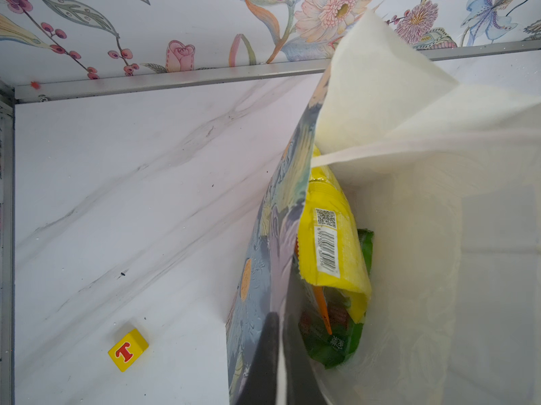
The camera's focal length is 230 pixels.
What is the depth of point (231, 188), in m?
0.36
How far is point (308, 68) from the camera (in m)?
0.45
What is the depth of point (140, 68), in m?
0.39
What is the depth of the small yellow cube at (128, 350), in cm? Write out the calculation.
Physical size: about 2.9 cm
Opposite edges: (120, 340), (136, 359)
Size in the image = sqrt((136 - 120)^2 + (359 - 340)^2) = 25 px
Depth = focal length * physical size / size in the image = 230 * 2.9 / 25 = 26.7 cm
